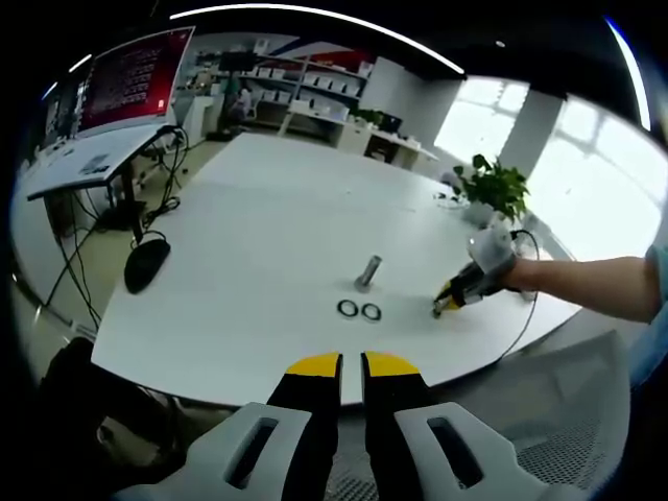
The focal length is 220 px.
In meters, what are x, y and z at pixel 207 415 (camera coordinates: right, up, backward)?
(-0.172, -0.197, -0.172)

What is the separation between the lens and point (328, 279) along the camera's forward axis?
0.386m

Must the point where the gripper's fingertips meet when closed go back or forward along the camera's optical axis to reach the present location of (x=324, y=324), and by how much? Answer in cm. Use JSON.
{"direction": "forward", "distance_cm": 18.9}

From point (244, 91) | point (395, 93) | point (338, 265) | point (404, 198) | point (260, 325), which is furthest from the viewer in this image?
point (395, 93)

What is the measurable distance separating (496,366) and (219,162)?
3.166ft

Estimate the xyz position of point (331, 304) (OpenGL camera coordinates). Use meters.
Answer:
(-0.027, -0.080, -0.345)

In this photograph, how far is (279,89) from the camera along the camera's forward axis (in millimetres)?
3884

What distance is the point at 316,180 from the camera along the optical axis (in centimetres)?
70.9

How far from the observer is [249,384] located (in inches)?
8.29

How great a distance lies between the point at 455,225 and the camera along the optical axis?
0.827m

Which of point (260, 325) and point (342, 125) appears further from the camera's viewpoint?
point (342, 125)

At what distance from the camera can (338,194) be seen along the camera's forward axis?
0.666 metres

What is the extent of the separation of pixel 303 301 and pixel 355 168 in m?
0.776

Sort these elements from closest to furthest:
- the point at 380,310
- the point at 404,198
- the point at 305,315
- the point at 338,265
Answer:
the point at 305,315, the point at 380,310, the point at 338,265, the point at 404,198

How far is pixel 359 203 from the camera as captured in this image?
0.669m

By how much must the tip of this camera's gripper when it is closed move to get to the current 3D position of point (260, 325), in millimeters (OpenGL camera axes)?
(-119, -47, -153)

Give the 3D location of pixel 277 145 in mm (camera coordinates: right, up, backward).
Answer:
(-334, 510, -913)

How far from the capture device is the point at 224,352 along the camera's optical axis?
228 millimetres

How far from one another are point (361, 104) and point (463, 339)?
18.208 feet

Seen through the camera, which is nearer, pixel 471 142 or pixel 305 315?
pixel 305 315

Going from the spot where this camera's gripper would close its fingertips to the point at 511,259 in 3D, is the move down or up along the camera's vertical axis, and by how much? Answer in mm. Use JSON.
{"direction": "up", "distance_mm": 42}

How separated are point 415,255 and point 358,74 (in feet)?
17.611

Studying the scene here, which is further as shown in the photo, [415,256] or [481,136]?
[481,136]

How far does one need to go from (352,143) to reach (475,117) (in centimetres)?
227.3

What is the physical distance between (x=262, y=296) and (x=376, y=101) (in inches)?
222.40

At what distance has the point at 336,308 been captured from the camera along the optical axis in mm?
343

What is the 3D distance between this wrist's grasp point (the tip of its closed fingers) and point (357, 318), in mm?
222
